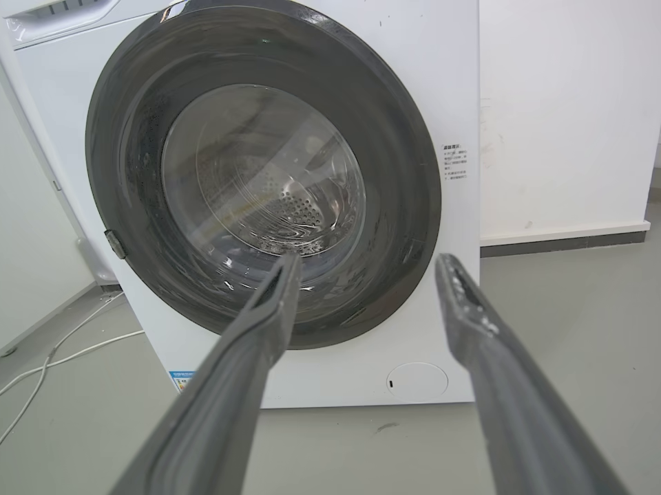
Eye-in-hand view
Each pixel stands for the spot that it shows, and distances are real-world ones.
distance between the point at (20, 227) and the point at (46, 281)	20.2cm
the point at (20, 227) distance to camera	119.1cm
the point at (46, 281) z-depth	125.6cm
